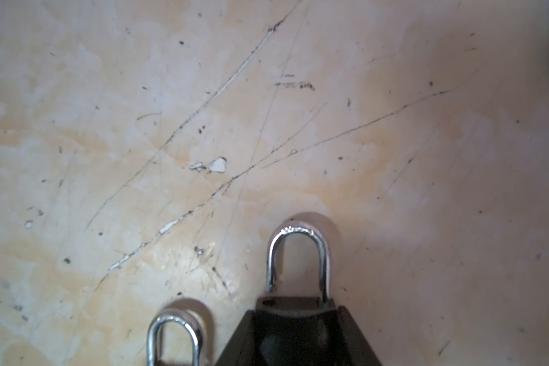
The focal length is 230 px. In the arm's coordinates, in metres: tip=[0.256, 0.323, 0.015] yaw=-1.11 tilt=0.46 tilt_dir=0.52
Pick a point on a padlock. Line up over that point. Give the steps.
Padlock: at (294, 320)
Going straight down, the gripper lands at: (290, 324)
Offset right in the image ≈ 0.002 m
Offset up in the image ≈ 0.007 m
Image right, in the arm's axes = (cos(yaw), sin(yaw)) = (cos(-1.11), sin(-1.11)) = (0.445, -0.896)
Image up, in the arm's axes = (-sin(yaw), cos(yaw)) = (0.896, 0.445)
Move = offset right · image right + offset up · image up = 0.002 · (0.445, -0.896) + 0.007 · (0.896, 0.445) = (0.007, 0.001) m
Target = tip + move = (0.256, 0.323) + (0.007, 0.001) = (0.263, 0.324) m
Distance to move = √(0.007² + 0.001²) = 0.007 m
Lined up already (within 0.02 m)? 0.007 < 0.02, so yes
